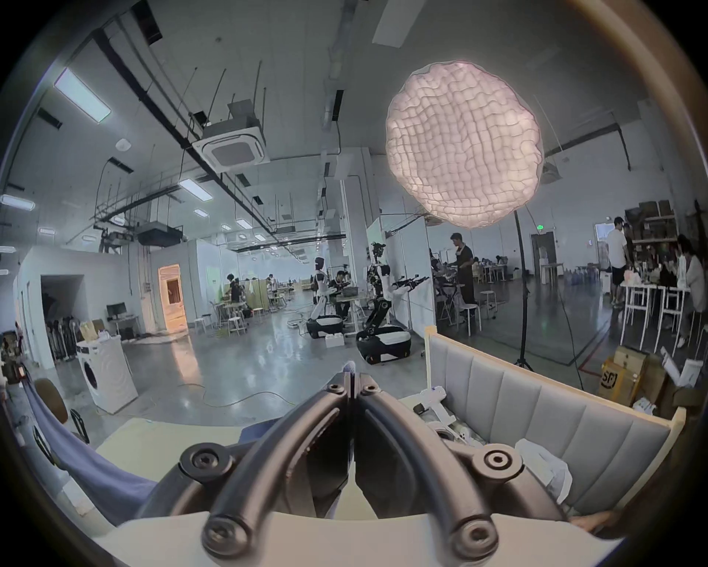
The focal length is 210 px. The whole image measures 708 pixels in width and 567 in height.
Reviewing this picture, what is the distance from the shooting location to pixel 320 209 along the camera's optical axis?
7458 mm

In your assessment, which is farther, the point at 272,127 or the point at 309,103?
the point at 272,127

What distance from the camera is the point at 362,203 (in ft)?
19.887

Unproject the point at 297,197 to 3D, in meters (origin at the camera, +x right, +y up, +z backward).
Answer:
(-2.249, 3.388, -7.578)

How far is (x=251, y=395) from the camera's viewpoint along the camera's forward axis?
191.1 cm

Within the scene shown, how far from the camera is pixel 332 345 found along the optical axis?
134.36 inches

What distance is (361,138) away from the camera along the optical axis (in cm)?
521.9

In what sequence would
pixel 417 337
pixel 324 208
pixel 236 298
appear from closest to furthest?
pixel 417 337
pixel 236 298
pixel 324 208

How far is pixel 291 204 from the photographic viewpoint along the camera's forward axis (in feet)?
24.903

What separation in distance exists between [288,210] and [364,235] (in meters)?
3.543

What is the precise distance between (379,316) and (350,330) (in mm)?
1432

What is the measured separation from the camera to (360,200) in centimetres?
604.0

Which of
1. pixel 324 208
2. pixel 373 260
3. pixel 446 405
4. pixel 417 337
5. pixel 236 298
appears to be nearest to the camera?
pixel 446 405

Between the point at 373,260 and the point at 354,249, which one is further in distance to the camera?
the point at 354,249

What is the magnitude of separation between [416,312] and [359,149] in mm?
5576

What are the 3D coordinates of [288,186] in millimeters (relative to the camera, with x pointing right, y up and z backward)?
(-2473, 3635, -7093)

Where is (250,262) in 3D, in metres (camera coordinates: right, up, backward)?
(-3.644, 0.753, -6.730)

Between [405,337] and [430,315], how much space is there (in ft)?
1.479

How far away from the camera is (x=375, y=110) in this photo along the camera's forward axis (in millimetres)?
4054

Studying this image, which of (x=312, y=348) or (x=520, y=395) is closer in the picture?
(x=520, y=395)

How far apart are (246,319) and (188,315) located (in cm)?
208.9

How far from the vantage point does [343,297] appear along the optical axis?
4.013 m

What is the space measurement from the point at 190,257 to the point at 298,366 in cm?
559.2
